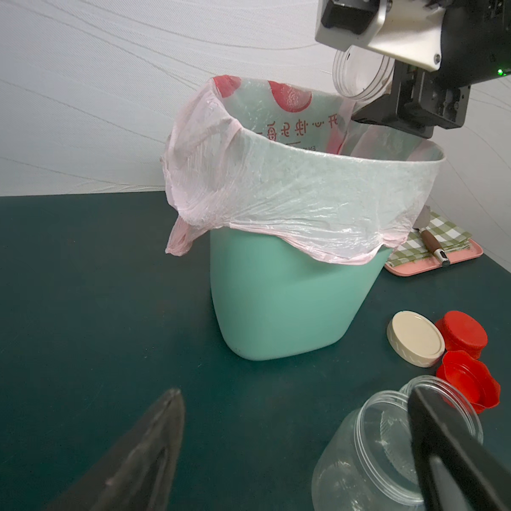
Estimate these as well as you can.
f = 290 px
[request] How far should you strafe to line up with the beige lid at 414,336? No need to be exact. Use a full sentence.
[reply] Seen from the wrist camera, the beige lid at 414,336 is offset from the fingertips by 0.17 m right.
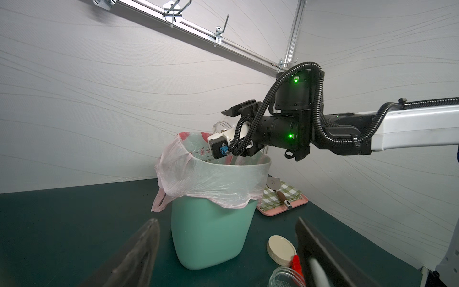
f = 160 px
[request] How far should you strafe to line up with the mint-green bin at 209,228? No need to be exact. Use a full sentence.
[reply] Seen from the wrist camera, the mint-green bin at 209,228 is offset from the fingertips by 0.04 m left.
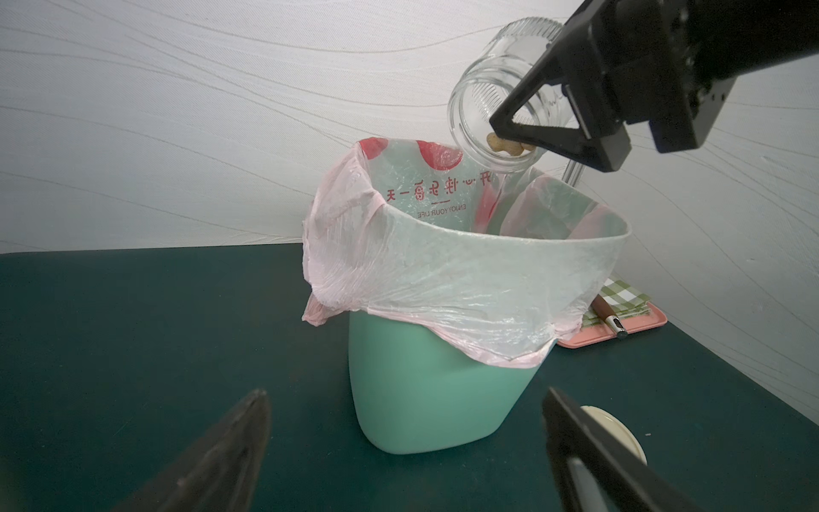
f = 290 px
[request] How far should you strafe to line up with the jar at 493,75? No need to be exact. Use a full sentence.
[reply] Seen from the wrist camera, the jar at 493,75 is offset from the fingertips by 0.05 m right.
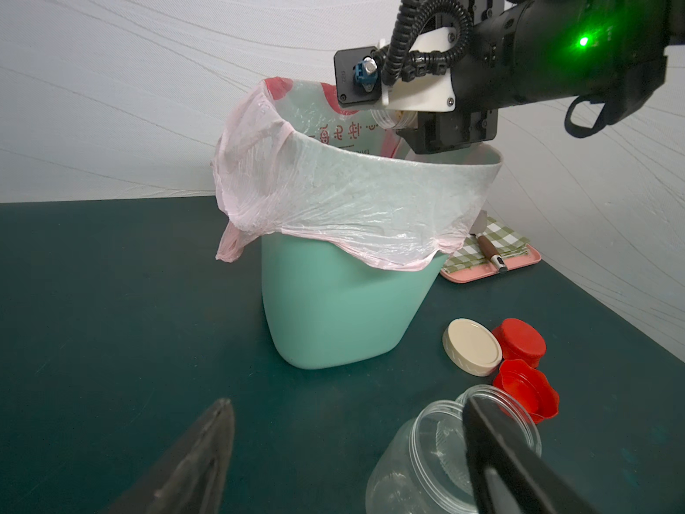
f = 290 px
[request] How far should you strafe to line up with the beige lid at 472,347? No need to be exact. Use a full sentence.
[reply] Seen from the wrist camera, the beige lid at 472,347 is offset from the fingertips by 0.18 m right.
